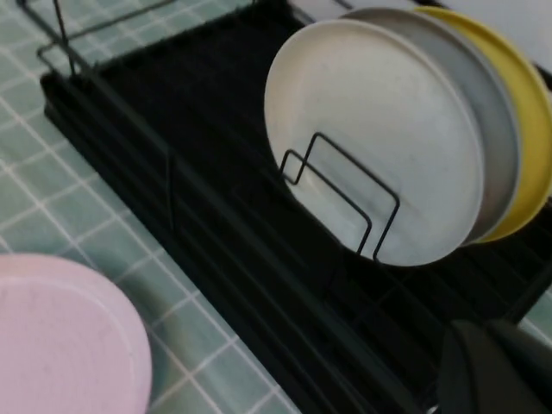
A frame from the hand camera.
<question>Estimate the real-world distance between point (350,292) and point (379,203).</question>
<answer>That's roughly 0.075 m.</answer>
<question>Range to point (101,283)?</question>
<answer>Roughly 0.390 m from the viewpoint.</answer>
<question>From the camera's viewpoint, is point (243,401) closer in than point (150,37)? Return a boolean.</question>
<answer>true</answer>
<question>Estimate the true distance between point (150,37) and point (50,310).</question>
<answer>Roughly 0.333 m.</answer>
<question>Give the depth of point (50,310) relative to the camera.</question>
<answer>Point (50,310) sits about 0.383 m away.</answer>
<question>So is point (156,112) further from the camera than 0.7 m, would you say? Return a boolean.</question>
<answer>false</answer>
